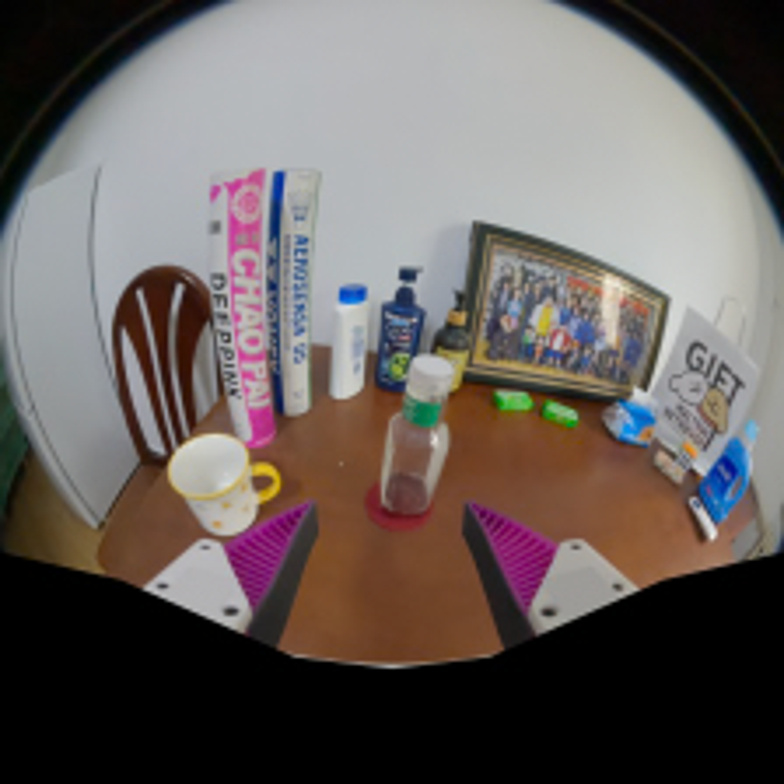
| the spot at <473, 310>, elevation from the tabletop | 15.7 centimeters |
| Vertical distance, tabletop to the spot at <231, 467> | 5.4 centimeters |
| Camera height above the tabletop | 32.7 centimeters |
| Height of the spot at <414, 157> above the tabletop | 46.7 centimeters |
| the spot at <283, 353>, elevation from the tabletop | 11.8 centimeters |
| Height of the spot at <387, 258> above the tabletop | 22.7 centimeters |
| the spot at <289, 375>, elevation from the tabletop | 8.1 centimeters |
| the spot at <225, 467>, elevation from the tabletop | 5.3 centimeters |
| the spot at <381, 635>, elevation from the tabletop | 0.0 centimeters |
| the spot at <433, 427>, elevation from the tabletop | 15.0 centimeters |
